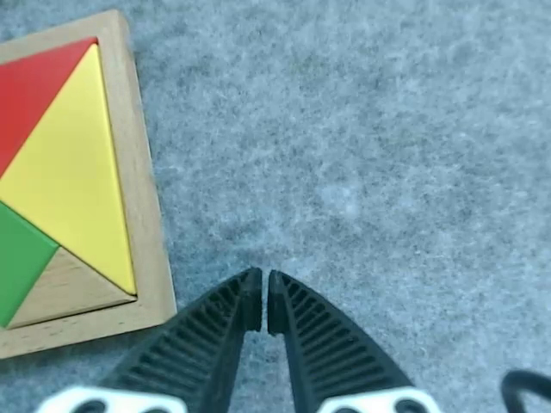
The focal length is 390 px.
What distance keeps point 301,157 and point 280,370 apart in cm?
7.6

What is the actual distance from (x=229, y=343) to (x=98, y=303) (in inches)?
2.46

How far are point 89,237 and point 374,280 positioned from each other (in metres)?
0.10

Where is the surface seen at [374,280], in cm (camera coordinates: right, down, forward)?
(3.0, 2.6, 13.5)

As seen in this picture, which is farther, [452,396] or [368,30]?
[368,30]

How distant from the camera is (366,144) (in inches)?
5.57

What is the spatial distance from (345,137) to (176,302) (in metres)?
0.09

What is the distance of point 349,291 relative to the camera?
0.444ft

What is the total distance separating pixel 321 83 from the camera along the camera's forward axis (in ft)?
0.48

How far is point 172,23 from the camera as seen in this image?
15.7 centimetres

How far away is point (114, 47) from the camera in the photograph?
148 millimetres

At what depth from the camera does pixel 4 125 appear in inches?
5.78

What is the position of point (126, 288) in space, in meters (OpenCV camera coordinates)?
(-0.055, 0.028, 0.134)

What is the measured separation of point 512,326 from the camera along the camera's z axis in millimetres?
128

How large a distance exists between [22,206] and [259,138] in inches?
3.51

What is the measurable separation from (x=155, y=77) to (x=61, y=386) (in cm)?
12.1

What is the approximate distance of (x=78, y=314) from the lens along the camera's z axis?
13.5cm

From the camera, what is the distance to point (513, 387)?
126 mm

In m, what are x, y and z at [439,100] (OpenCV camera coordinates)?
(0.055, -0.039, 0.141)

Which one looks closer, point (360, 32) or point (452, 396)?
point (452, 396)
